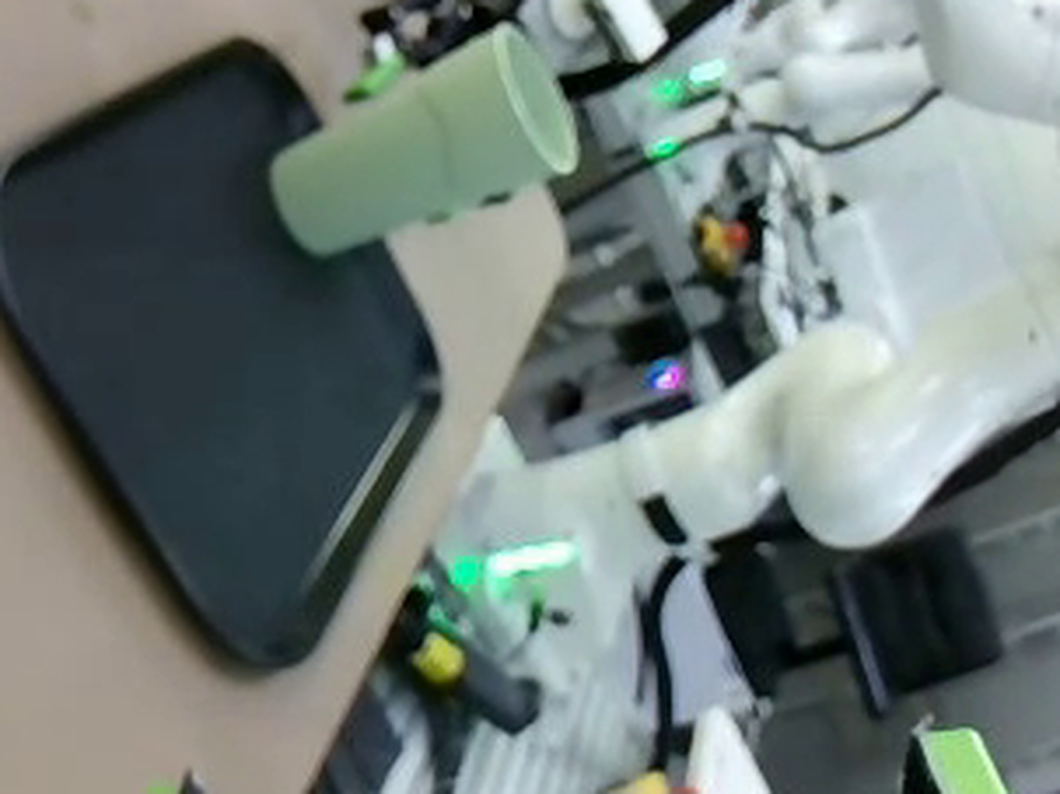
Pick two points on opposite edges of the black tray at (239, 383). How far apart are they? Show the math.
True span ≈ 26.2 cm
Edge pixels: (103, 109), (349, 576)
Span in the image = √((349 − 103)² + (576 − 109)²) = 528 px
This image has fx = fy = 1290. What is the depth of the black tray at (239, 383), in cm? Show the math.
Depth = focal length × true span / span in the image = 1290 × 26.2 / 528 = 64.0 cm
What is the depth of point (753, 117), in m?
2.476
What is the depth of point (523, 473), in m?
1.141
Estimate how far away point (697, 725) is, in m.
1.366
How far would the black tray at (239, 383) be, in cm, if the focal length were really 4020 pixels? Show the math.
Depth = focal length × true span / span in the image = 4020 × 26.2 / 528 = 199.5 cm
